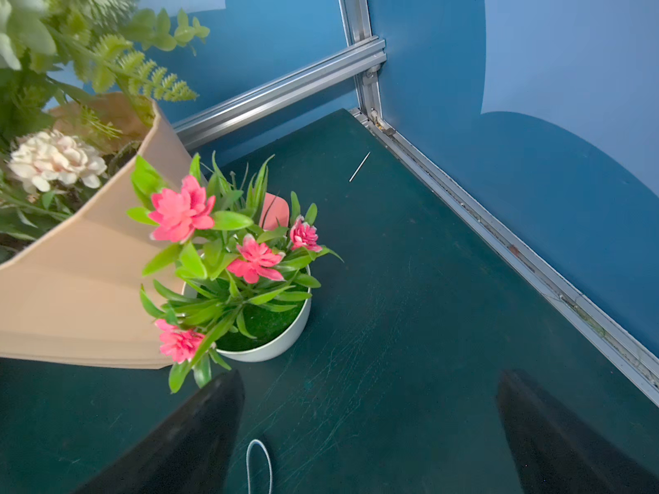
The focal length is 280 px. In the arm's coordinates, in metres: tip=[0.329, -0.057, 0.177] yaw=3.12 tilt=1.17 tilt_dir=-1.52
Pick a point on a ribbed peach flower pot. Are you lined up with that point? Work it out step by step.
Ribbed peach flower pot: at (57, 307)
Where the gripper would land, going straight down: (402, 445)
Error right in the image ≈ -0.197 m
Error up in the image ≈ 0.054 m
Image right, in the arm's axes = (cos(yaw), sin(yaw)) = (cos(3.12), sin(3.12)) = (-1.000, 0.022)
Image up, in the arm's axes = (-sin(yaw), cos(yaw)) = (-0.022, -1.000)
Move = error right × image right + error up × image up = -0.197 × (-1.000, 0.022) + 0.054 × (-0.022, -1.000) = (0.196, -0.058) m
Target = tip + move = (0.329, -0.057) + (0.196, -0.058) = (0.525, -0.115) m
Distance to move = √(0.196² + (-0.058)²) = 0.204 m
Lined up (within 0.02 m)? 0.204 ≥ 0.02, so no
